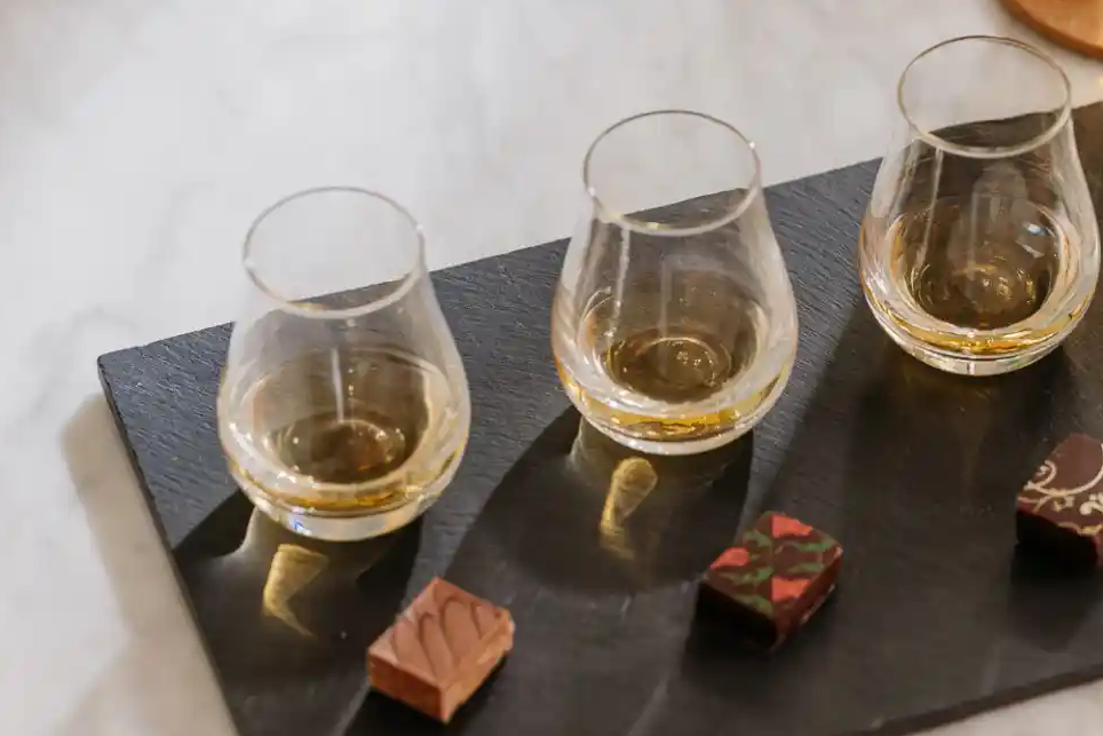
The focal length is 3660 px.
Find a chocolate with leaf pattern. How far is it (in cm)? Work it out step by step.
Pixel: (775, 578)
Edges: (721, 612), (831, 536)
Apparent size = sqrt((831 - 721)^2 + (612 - 536)^2) = 134 px
Physical size: about 3.1 cm
Distance = focal length * physical size / apparent size = 3660 * 3.1 / 134 = 84.7 cm
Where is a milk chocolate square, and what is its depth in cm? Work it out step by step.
Pixel: (441, 650)
Edges: (381, 693), (506, 609)
Apparent size = sqrt((506 - 381)^2 + (693 - 609)^2) = 151 px
Physical size: about 3.4 cm
Distance = focal length * physical size / apparent size = 3660 * 3.4 / 151 = 82.4 cm
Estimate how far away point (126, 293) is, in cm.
92.8
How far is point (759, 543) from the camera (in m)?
0.852
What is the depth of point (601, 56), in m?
0.996
